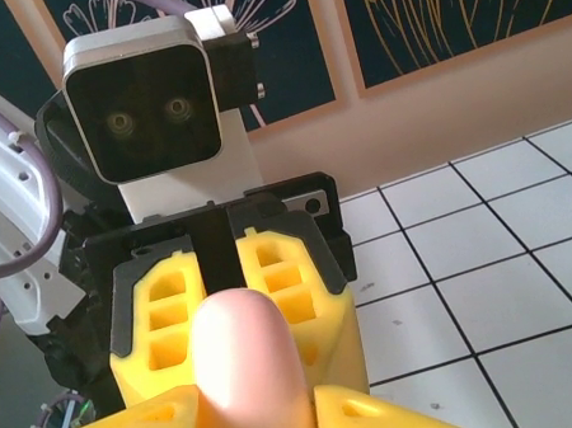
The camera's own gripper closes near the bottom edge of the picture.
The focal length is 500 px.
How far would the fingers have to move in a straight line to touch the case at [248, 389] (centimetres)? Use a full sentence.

The case at [248, 389] lies roughly 1.4 cm from the fingertips.

